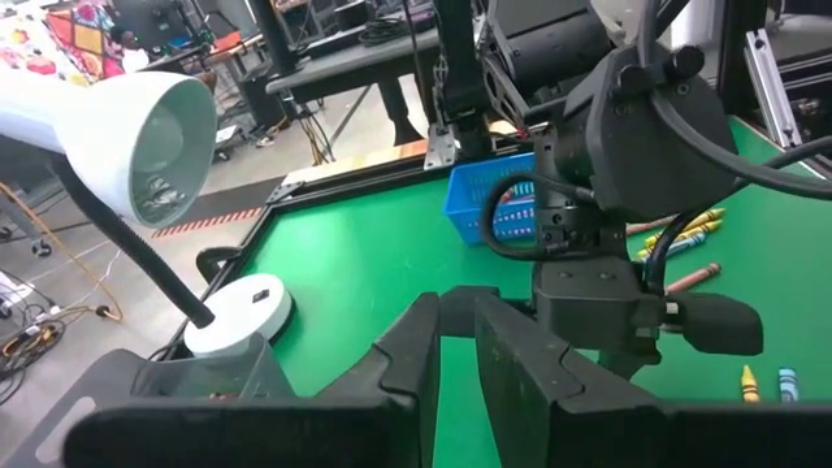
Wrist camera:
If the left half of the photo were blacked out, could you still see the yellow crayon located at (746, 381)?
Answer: yes
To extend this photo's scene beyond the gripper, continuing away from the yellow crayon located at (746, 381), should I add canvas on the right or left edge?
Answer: left
